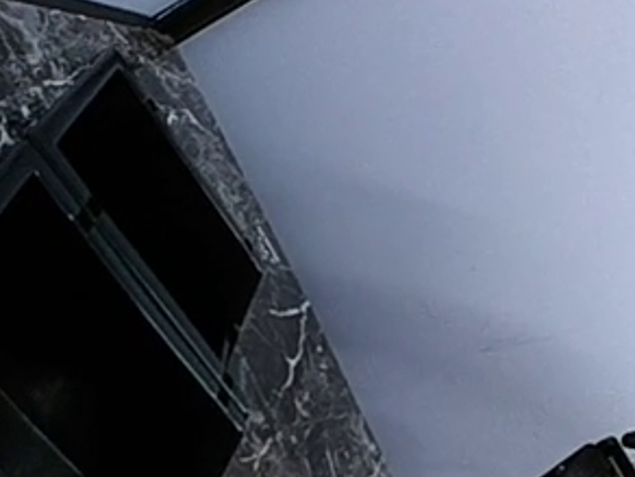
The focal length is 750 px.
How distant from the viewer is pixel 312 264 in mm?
807

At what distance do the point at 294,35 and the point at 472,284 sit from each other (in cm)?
31.9

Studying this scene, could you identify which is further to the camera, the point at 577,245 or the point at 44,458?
the point at 577,245

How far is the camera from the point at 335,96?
0.78 m

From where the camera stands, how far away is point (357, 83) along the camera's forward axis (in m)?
0.77

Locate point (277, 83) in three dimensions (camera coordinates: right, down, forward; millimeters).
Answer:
(-41, -164, 784)

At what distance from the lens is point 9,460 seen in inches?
10.25

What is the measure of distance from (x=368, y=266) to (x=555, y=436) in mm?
281

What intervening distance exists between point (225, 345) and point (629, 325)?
0.53m

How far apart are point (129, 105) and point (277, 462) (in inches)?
10.74

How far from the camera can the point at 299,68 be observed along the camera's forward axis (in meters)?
0.78

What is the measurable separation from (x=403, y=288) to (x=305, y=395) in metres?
0.23

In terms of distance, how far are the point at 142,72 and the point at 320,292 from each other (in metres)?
0.33

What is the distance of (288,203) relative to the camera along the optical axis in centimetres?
80.1

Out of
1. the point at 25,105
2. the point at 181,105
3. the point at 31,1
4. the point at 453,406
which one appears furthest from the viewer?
the point at 453,406

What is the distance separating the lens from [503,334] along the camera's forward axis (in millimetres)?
778

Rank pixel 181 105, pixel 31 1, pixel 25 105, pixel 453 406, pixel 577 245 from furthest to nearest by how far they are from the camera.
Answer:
pixel 453 406
pixel 577 245
pixel 181 105
pixel 31 1
pixel 25 105

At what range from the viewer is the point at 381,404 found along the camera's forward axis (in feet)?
2.67

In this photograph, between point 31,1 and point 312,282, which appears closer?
point 31,1

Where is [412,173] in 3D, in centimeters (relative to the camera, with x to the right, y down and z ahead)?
(9.9, -6.8, 77.2)

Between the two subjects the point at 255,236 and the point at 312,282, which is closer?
the point at 255,236

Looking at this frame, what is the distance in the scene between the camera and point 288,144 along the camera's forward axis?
79.2 centimetres

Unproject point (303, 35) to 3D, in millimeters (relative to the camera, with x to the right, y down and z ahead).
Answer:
(-11, -213, 771)
